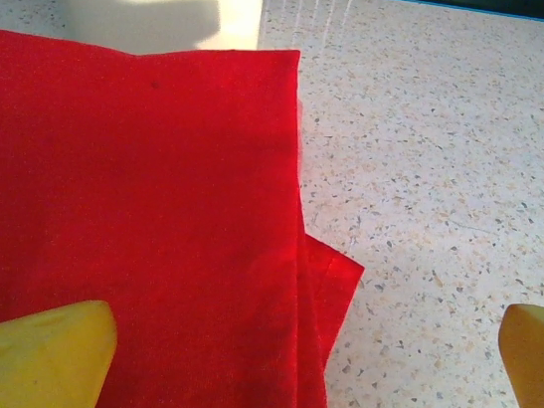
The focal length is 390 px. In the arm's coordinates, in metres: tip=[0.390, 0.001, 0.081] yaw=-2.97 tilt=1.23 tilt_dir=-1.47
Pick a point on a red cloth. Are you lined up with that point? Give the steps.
Red cloth: at (139, 174)
Where the gripper would land if lowered straight down: (280, 380)
Error right in the image ≈ -0.066 m
Error up in the image ≈ 0.078 m
Image right, in the arm's axes = (cos(yaw), sin(yaw)) = (cos(-2.97), sin(-2.97)) = (-0.985, -0.171)
Image up, in the arm's axes = (-sin(yaw), cos(yaw)) = (0.171, -0.985)
Move = error right · image right + error up · image up = -0.066 · (-0.985, -0.171) + 0.078 · (0.171, -0.985) = (0.078, -0.066) m
New position = tip + move = (0.390, 0.001) + (0.078, -0.066) = (0.468, -0.065) m
Distance to move = √(0.078² + (-0.066)²) = 0.102 m
Lined up (within 0.02 m)? 0.102 ≥ 0.02, so no
